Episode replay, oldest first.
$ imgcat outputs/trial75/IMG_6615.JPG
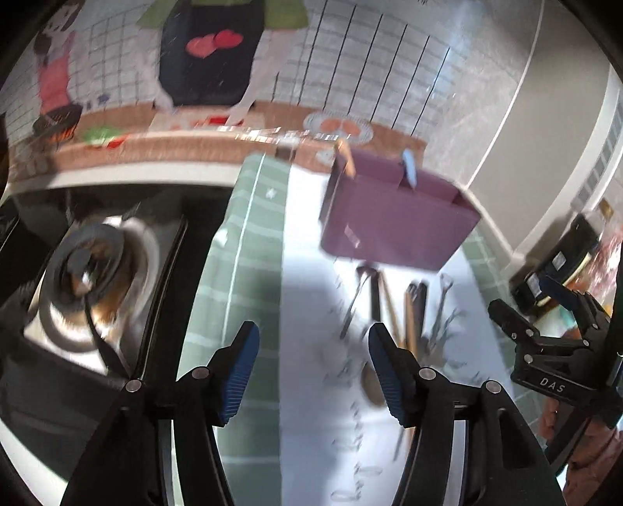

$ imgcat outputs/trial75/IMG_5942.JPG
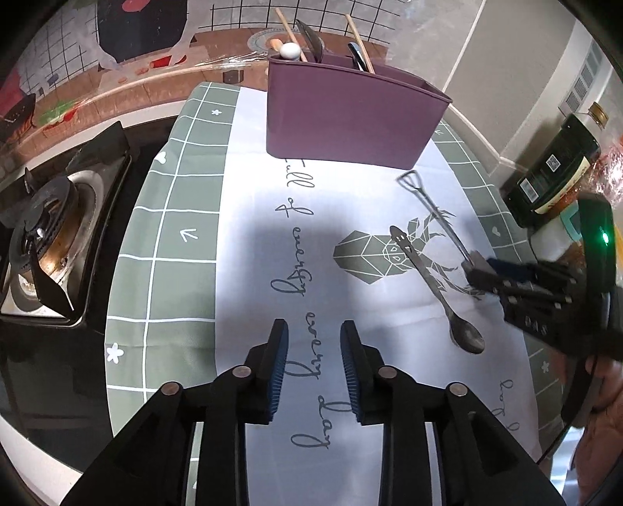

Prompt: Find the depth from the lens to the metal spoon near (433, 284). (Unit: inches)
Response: 8 inches

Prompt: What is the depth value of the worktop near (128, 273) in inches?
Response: 5 inches

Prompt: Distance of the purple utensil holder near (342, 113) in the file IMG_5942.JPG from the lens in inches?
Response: 8 inches

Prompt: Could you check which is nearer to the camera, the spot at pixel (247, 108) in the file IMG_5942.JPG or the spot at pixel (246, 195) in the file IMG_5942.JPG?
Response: The spot at pixel (246, 195) in the file IMG_5942.JPG

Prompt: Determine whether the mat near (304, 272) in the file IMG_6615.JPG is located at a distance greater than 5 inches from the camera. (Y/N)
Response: Y

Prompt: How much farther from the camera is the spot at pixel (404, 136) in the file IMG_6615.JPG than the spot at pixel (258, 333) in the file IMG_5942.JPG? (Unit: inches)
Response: 8 inches

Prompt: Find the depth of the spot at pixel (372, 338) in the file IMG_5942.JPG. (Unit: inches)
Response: 6 inches

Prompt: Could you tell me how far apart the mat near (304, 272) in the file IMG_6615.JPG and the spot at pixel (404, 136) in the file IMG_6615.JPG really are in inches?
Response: 12 inches

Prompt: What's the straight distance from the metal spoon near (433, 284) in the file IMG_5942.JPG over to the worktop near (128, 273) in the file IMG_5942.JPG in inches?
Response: 10 inches

